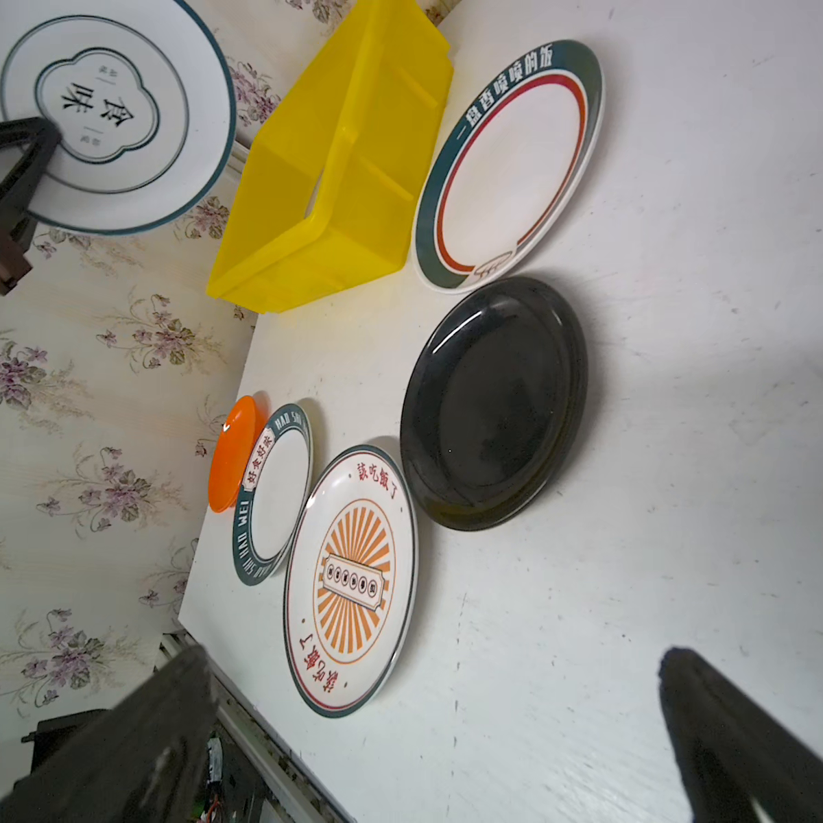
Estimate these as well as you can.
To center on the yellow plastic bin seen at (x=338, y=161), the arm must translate left.
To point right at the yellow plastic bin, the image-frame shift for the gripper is up.
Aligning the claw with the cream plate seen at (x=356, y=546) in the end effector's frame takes 5.6 cm to the left and 17.2 cm down.
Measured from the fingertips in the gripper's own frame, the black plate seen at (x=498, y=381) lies 4.7 cm to the right, 3.2 cm down and 21.1 cm forward.
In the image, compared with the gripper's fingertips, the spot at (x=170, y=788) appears lower.
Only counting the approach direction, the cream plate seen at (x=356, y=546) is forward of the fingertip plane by 22.2 cm.
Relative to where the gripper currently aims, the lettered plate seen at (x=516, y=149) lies 6.9 cm to the right and 9.4 cm up.
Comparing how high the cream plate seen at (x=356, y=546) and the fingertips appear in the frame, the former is higher.
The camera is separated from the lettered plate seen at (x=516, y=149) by 34.8 cm.
